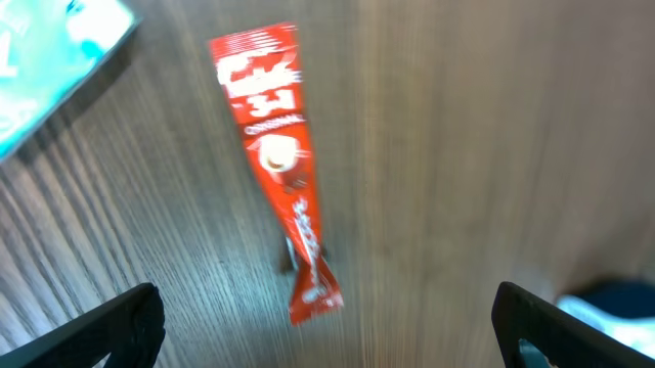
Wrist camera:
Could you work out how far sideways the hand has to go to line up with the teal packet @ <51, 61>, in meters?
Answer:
0.082 m to the left.
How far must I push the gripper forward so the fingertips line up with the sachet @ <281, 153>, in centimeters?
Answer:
8.3 cm.
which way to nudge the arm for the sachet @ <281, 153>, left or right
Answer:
Left.
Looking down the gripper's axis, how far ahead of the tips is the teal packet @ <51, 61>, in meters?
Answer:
0.033 m.
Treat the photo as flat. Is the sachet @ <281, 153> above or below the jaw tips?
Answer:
Above.
